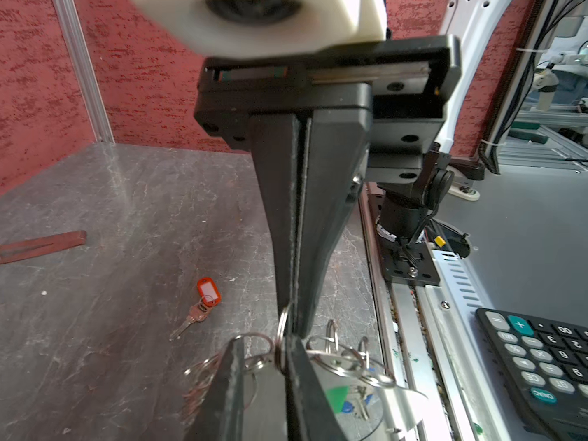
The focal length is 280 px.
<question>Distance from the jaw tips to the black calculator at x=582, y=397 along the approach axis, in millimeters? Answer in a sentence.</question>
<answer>The approach-axis offset between the TCP and the black calculator at x=582, y=397 is 75 mm.</answer>
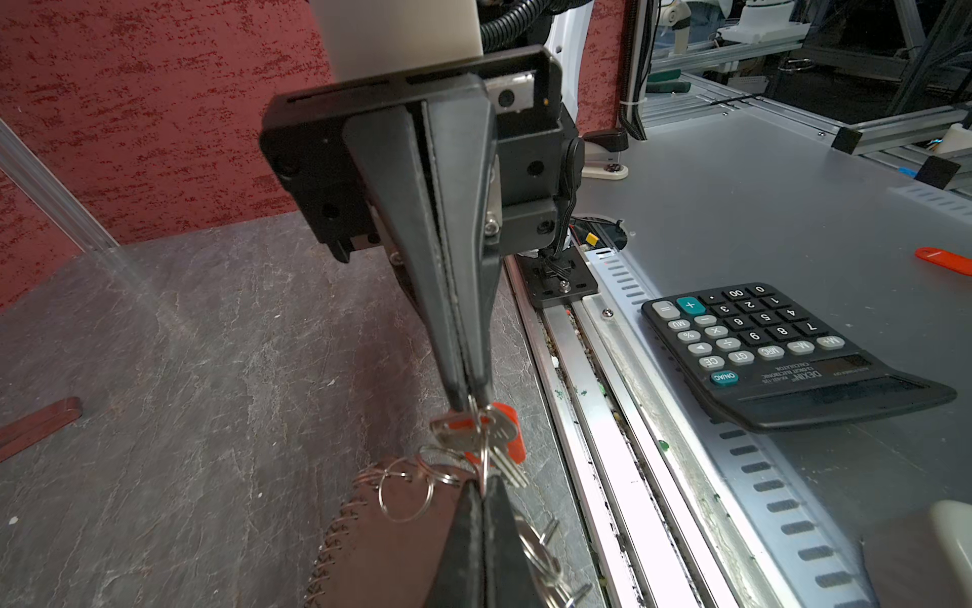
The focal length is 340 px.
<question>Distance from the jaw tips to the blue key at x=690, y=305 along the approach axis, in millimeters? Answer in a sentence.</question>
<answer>The approach-axis offset between the TCP and the blue key at x=690, y=305 is 202 mm.</answer>
